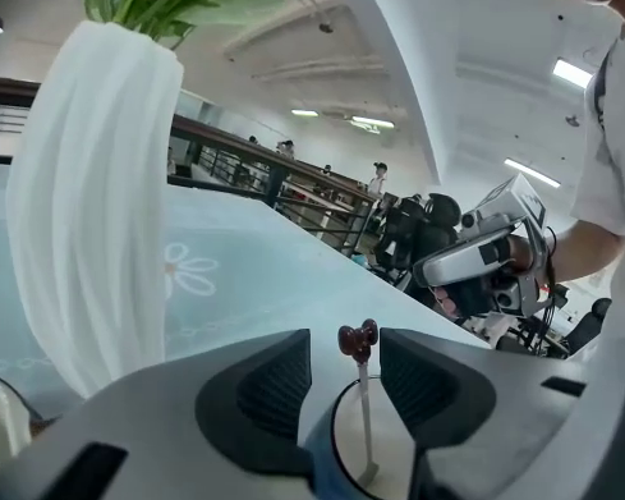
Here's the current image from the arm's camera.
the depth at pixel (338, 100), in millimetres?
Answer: 4111 mm
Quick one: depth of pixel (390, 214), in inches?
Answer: 84.2 in
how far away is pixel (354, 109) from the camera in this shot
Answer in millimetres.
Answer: 4186 mm
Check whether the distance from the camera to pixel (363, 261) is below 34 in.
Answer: No
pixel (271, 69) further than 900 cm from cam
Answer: No
